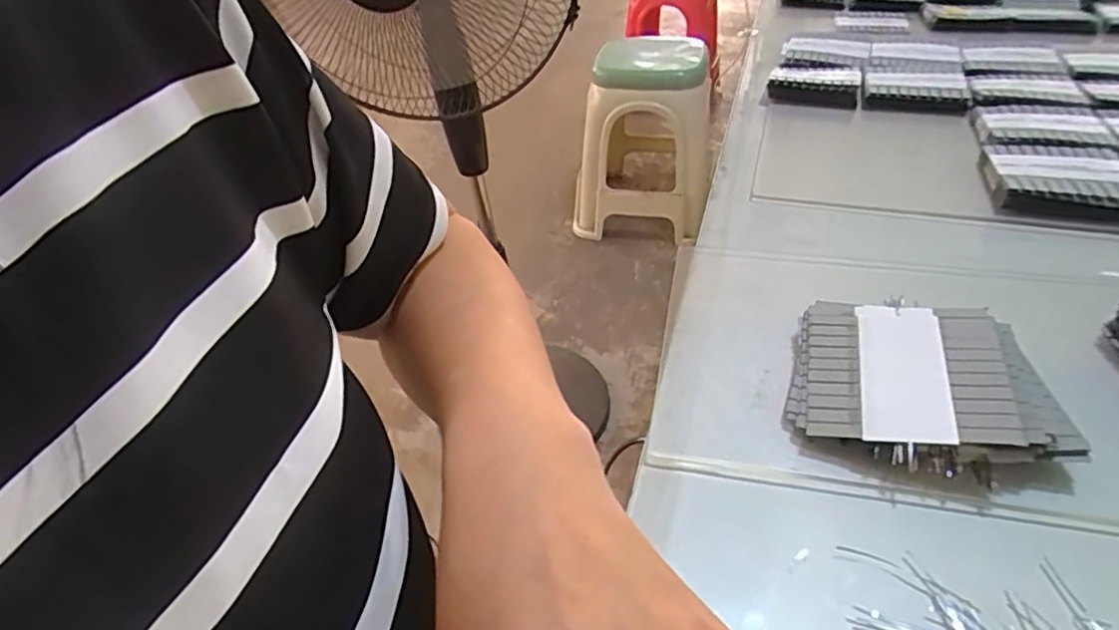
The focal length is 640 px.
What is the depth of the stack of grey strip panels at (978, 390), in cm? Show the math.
Opposite edges: (784, 419), (1082, 434)
True size ≈ 13.8 cm
Apparent size = √((1082 - 784)² + (434 - 419)²) = 298 px
Depth = focal length × true size / apparent size = 640 × 13.8 / 298 = 29.6 cm
